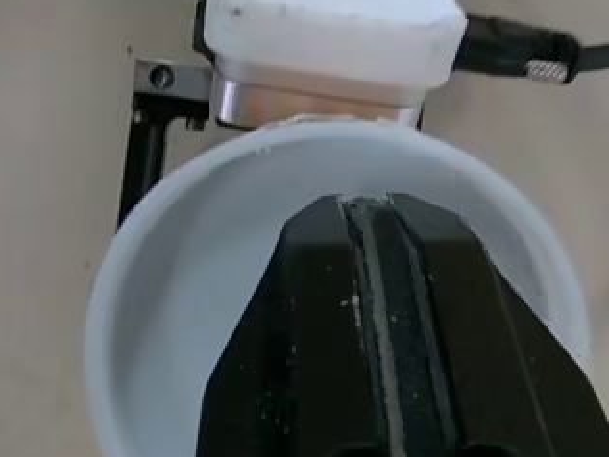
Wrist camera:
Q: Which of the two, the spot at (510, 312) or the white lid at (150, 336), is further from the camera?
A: The white lid at (150, 336).
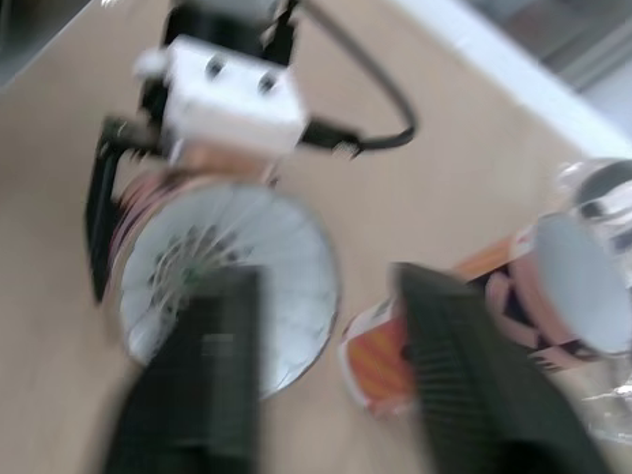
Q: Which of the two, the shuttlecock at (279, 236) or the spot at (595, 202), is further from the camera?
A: The spot at (595, 202).
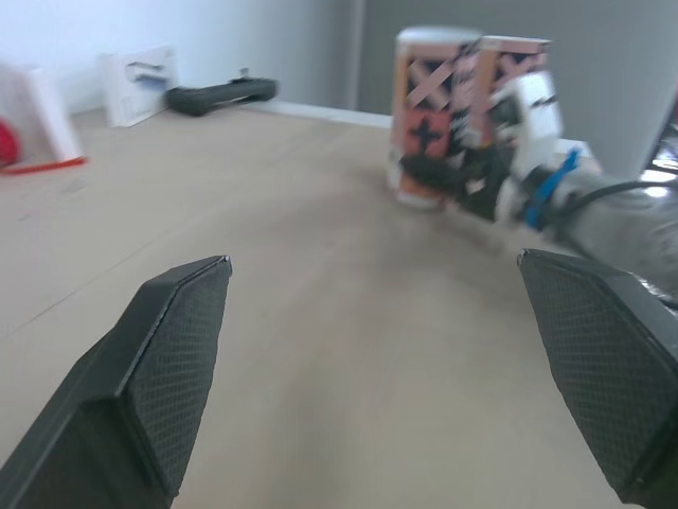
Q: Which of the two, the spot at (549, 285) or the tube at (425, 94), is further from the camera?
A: The tube at (425, 94).
